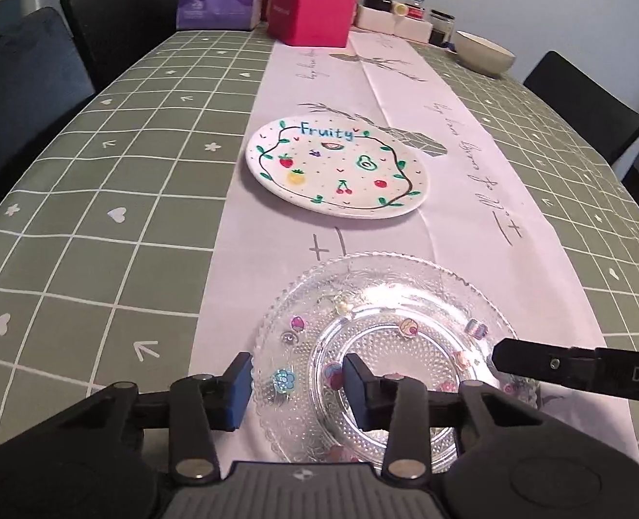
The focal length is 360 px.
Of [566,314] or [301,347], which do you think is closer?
[301,347]

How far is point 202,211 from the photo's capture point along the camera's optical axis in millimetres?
232

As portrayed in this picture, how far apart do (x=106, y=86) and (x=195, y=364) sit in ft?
1.40

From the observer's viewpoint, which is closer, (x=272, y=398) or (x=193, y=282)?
(x=272, y=398)

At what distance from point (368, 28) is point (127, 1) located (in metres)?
0.56

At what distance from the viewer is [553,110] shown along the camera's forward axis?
0.65 meters

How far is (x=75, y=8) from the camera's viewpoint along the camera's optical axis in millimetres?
318

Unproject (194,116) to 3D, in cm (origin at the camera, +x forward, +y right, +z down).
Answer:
(32.0, -12.0, -14.2)

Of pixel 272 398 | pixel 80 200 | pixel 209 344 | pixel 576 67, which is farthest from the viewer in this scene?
pixel 576 67

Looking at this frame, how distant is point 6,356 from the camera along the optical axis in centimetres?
13.5

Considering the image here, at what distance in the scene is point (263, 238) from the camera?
22.3cm

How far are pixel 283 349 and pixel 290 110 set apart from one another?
0.27 m

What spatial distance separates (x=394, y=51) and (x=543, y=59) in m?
0.46

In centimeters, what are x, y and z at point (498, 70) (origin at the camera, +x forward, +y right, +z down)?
(65.8, 40.2, -42.3)

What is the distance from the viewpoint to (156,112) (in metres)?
0.32

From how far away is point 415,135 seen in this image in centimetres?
36.1

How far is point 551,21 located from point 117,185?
1.21 m

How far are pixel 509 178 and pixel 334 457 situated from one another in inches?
13.17

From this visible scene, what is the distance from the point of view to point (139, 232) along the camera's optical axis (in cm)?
21.0

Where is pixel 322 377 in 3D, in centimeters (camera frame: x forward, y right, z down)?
(16.0, 0.2, 5.4)

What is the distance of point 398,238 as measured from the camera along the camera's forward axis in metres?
0.24

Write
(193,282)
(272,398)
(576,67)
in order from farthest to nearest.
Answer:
1. (576,67)
2. (193,282)
3. (272,398)
